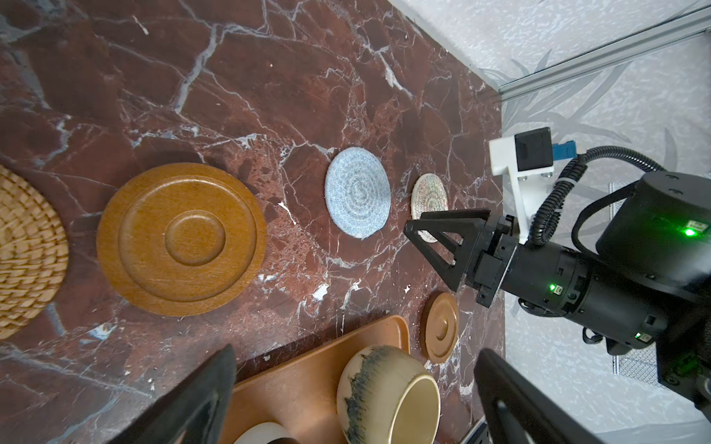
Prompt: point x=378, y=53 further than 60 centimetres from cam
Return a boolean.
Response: false

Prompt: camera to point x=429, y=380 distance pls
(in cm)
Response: 26.0 centimetres

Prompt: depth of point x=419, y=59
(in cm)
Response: 40.8 centimetres

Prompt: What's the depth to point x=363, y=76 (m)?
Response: 0.325 metres

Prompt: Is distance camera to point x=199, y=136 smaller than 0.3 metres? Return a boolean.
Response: true

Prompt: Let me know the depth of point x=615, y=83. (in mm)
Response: 541 millimetres

